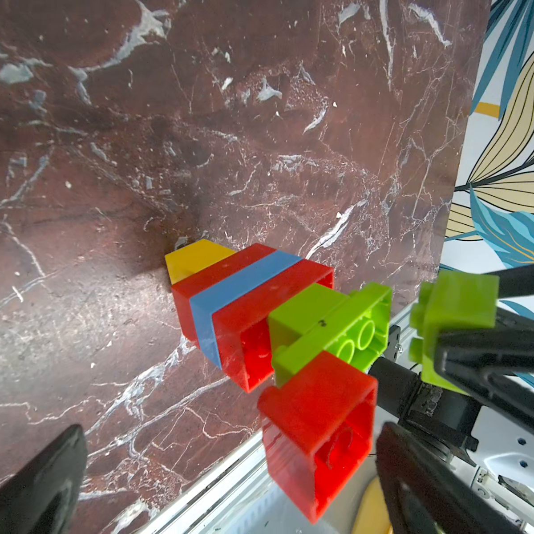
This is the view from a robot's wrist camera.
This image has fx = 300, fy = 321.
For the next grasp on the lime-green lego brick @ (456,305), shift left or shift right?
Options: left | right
right

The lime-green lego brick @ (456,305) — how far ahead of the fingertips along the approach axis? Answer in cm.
2.7 cm

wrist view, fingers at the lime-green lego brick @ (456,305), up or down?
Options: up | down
up

